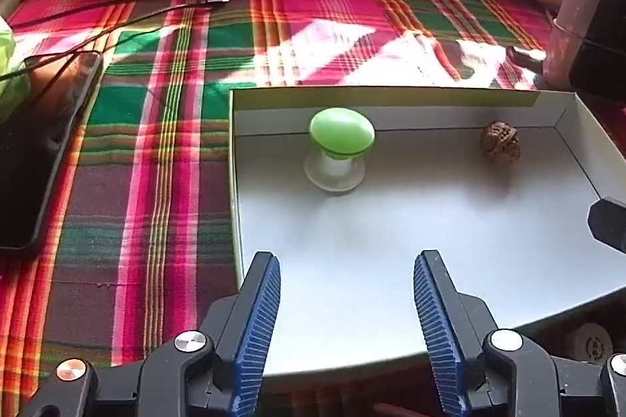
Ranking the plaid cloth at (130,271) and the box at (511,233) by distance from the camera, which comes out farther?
The box is further.
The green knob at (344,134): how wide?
It's about 3.3 cm across.
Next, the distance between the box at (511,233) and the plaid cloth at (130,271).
Approximately 20.0 cm.
